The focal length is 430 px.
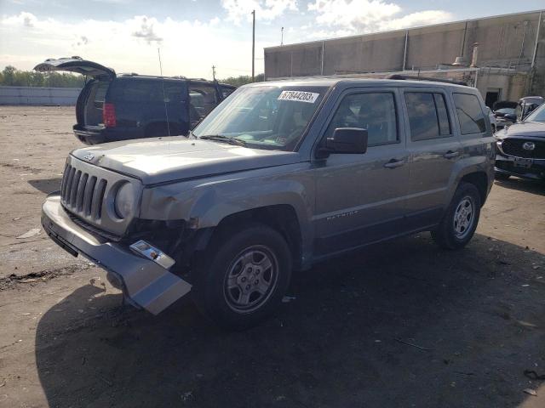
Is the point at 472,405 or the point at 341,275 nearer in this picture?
the point at 472,405

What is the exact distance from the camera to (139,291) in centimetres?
267

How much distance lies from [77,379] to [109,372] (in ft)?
0.63

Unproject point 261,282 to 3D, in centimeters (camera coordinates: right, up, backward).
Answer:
(-9, -63, -346)

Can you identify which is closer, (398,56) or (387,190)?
(387,190)

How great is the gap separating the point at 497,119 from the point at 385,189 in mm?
7965

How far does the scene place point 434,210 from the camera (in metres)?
4.90

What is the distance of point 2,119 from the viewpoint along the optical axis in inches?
965

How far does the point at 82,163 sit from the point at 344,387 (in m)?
2.62

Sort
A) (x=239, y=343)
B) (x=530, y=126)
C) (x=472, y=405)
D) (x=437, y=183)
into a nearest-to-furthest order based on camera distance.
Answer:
(x=472, y=405)
(x=239, y=343)
(x=437, y=183)
(x=530, y=126)

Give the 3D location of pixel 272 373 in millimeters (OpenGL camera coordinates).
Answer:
(-3, -1152, -2920)

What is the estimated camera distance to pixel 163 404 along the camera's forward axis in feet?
8.51

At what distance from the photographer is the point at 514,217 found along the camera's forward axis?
23.2 feet

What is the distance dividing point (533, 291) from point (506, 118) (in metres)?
7.00

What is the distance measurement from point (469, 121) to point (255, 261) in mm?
3469

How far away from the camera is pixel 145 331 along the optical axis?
3379 millimetres

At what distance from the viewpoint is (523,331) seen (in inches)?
141

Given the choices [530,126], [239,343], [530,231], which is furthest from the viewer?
[530,126]

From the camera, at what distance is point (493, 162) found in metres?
5.56

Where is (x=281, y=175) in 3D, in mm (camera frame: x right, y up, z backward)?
(70, 223, -3363)

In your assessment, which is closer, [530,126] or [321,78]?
[321,78]

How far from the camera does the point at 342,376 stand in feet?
9.56

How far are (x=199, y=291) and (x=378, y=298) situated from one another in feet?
6.03
